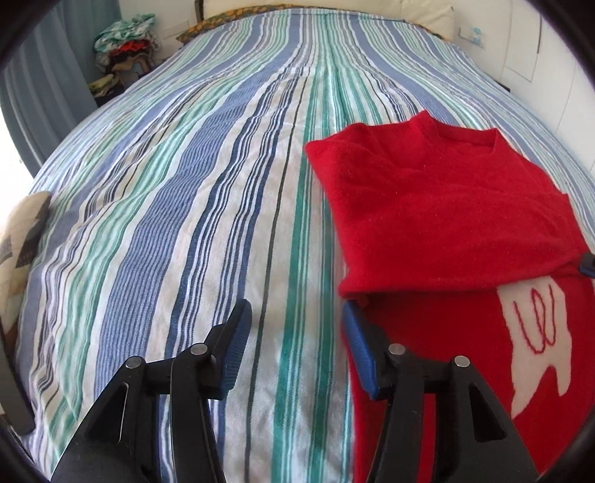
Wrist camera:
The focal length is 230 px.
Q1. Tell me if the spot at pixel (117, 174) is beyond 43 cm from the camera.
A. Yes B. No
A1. B. No

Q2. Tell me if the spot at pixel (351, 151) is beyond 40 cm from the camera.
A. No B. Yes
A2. A. No

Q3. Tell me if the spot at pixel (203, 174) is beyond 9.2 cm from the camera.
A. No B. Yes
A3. B. Yes

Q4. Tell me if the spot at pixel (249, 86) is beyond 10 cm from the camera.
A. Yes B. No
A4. A. Yes

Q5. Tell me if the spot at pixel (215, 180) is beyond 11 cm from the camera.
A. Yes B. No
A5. A. Yes

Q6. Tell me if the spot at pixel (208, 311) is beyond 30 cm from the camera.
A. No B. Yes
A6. A. No

